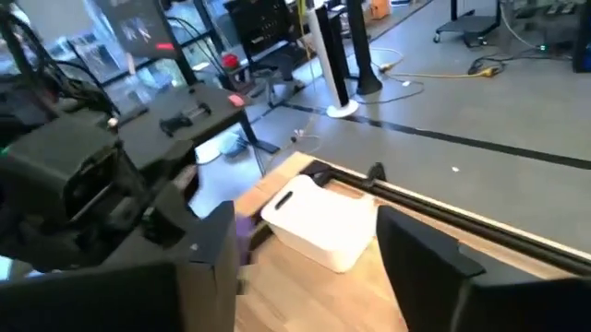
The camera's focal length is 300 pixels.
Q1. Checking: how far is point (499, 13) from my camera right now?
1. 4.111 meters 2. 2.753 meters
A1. 2. 2.753 meters

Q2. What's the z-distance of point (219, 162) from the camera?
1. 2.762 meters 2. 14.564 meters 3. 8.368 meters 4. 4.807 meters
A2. 1. 2.762 meters

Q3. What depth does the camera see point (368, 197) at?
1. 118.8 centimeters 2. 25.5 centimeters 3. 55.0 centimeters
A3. 3. 55.0 centimeters

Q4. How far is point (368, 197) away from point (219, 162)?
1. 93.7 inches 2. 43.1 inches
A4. 1. 93.7 inches

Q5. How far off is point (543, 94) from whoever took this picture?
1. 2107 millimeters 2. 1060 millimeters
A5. 1. 2107 millimeters

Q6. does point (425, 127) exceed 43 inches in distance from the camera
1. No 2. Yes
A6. 2. Yes

